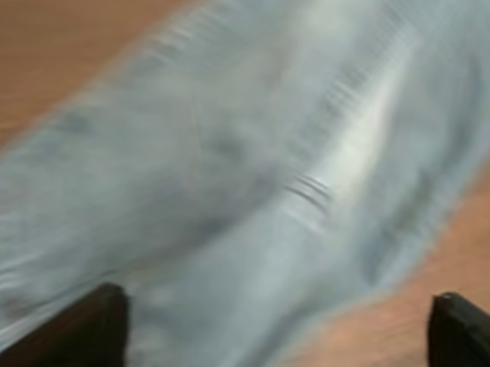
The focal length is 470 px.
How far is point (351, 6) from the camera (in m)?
0.329
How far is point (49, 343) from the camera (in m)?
0.067
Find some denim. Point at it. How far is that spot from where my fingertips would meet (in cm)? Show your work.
Where the fingertips would meet: at (278, 309), depth ≈ 9.5 cm
Denim: at (238, 184), depth ≈ 28.4 cm
Ahead = object depth - fingertip depth = 28.4 - 9.5 = 18.9 cm
Right of the fingertips ≈ -2.6 cm
Down from the fingertips ≈ -1.0 cm
Straight-line distance = √(ahead² + right² + down²) = √(18.9² + (-2.6)² + (-1.0)²) = 19.1 cm
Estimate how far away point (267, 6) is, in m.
0.320
